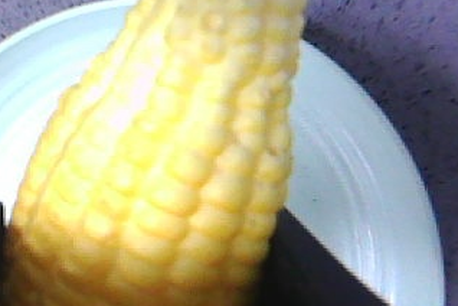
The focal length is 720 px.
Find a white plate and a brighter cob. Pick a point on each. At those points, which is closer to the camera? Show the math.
White plate: pixel (356, 195), depth ≈ 25.8 cm
Brighter cob: pixel (151, 192), depth ≈ 9.5 cm
Compare the depths: 9.5 < 25.8
Closer: brighter cob
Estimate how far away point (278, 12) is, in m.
0.10
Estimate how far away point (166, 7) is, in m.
0.10
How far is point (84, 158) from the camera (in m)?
0.10
